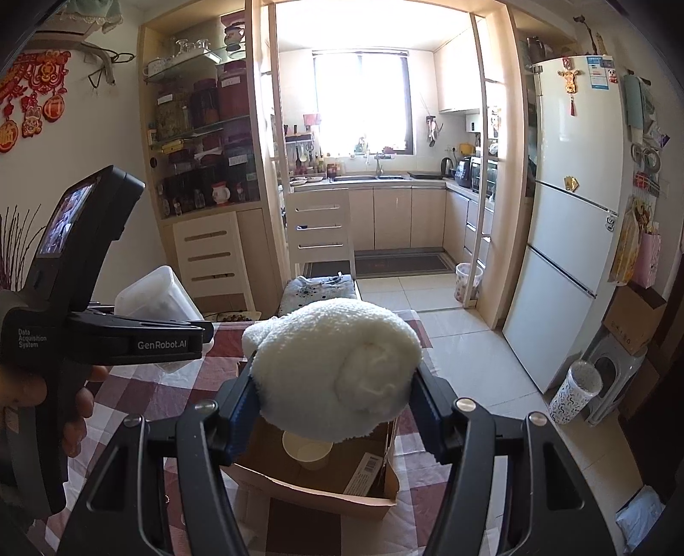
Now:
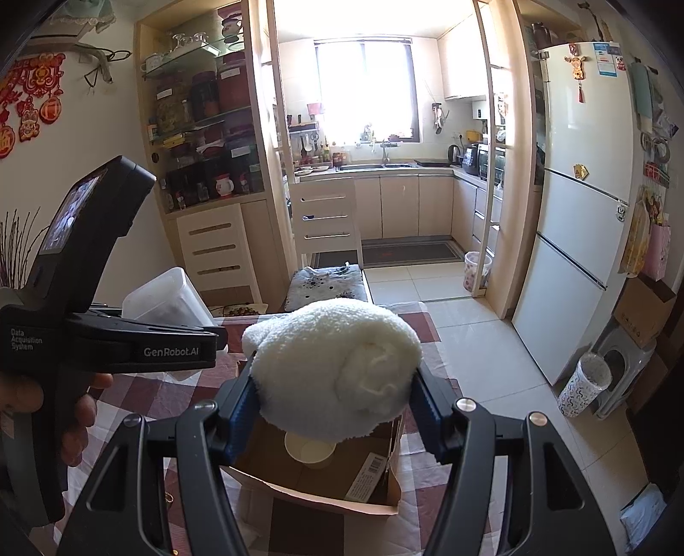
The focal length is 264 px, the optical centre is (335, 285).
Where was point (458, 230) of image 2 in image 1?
[450, 242]
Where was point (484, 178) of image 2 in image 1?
[476, 190]
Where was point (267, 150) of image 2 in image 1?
[264, 159]
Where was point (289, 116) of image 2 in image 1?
[285, 126]
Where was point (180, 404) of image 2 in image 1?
[176, 406]
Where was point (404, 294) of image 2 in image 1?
[396, 304]
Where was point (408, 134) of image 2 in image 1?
[402, 146]
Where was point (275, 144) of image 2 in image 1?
[271, 154]
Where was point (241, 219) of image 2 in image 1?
[236, 227]
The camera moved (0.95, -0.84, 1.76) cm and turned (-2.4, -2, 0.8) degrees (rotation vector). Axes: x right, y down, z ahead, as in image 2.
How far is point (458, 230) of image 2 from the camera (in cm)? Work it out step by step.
Match in image 1: (450, 242)
Lens distortion: too large to triangulate
Estimated depth ≈ 234.5 cm
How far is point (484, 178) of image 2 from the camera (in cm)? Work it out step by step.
Match in image 1: (476, 190)
Lens distortion: too large to triangulate
Estimated depth ≈ 170.3 cm
